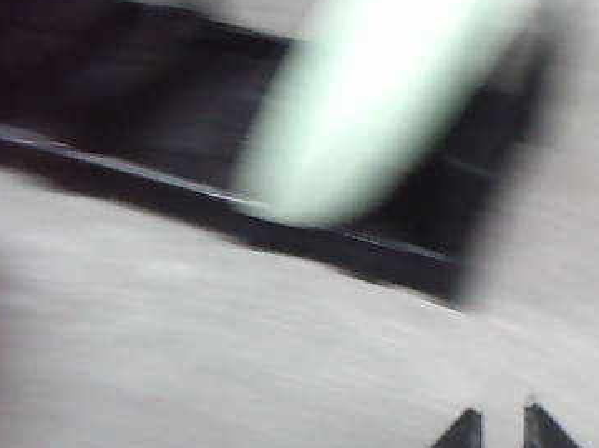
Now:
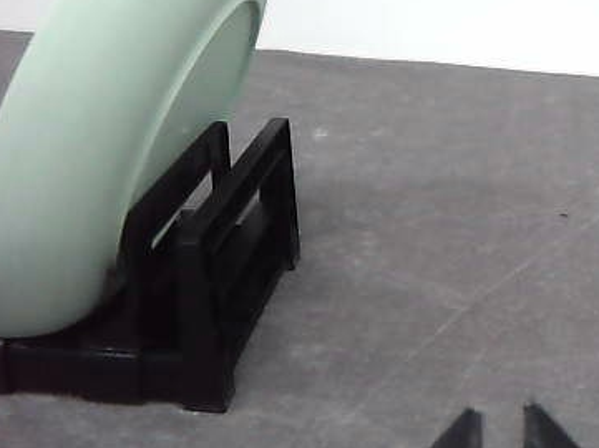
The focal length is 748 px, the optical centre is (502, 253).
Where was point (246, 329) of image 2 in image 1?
[491, 220]
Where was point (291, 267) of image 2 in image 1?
[532, 144]
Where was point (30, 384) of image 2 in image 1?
[299, 252]
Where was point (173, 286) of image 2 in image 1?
[436, 186]
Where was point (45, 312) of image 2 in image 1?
[328, 218]
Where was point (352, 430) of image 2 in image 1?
[590, 356]
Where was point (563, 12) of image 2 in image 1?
out of view
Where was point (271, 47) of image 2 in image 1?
out of view
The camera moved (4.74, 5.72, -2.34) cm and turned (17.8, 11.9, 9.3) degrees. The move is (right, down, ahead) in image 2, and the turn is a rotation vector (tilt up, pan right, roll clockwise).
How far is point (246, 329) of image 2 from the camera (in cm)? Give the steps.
Match in image 1: (491, 220)
Lens distortion: small
Without the rotation = (491, 220) rotated by (-17.8, -11.9, -9.3) degrees = (343, 475)
Parallax in y = 475 - 329 = 146 px
Pixels from centre = 475 - 253 = 222 px
Depth = (focal length * move down - pixels from centre * move ahead) / parallax = (748 * 5.72 - 222 * (-2.34)) / 146 = (4278.56 - (-519.48)) / 146 = 4798.04 / 146 = 32.9 cm
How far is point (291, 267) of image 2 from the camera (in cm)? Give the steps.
Match in image 1: (532, 144)
Lens distortion: small
Without the rotation = (532, 144) rotated by (-17.8, -11.9, -9.3) degrees = (376, 388)
Parallax in y = 388 - 267 = 121 px
Pixels from centre = 388 - 253 = 135 px
Depth = (focal length * move down - pixels from centre * move ahead) / parallax = (748 * 5.72 - 135 * (-2.34)) / 121 = (4278.56 - (-315.9)) / 121 = 4594.46 / 121 = 38.0 cm
